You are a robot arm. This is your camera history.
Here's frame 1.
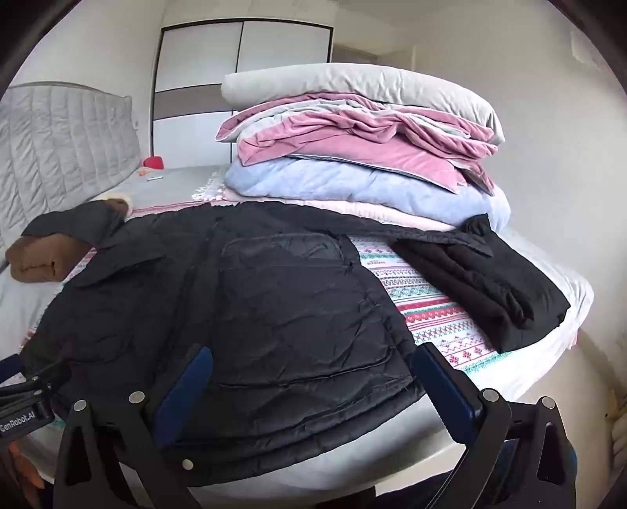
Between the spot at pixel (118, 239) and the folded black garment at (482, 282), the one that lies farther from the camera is the spot at pixel (118, 239).
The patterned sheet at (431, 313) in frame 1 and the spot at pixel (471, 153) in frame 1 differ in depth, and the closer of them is the patterned sheet at (431, 313) in frame 1.
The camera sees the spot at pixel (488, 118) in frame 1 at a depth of 481 millimetres.
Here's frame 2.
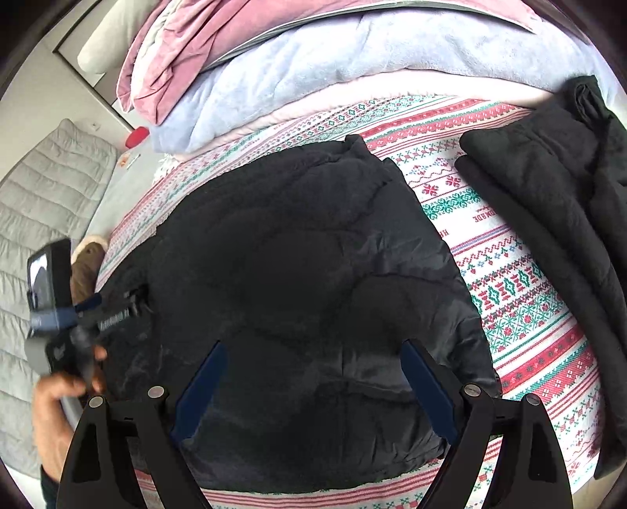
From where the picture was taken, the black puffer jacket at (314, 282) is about 158 millimetres away.
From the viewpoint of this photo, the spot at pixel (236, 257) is 191 millimetres away.
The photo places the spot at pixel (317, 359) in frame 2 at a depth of 138 millimetres.
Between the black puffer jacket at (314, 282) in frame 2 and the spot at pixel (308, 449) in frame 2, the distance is 109 millimetres.
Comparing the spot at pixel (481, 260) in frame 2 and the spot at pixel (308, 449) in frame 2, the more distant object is the spot at pixel (481, 260) in frame 2.
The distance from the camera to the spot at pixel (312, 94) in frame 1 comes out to 576 millimetres.
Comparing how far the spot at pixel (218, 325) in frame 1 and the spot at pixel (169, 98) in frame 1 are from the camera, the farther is the spot at pixel (169, 98) in frame 1.
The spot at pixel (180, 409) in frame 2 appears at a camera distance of 63 millimetres.
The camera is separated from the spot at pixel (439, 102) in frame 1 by 499 millimetres.
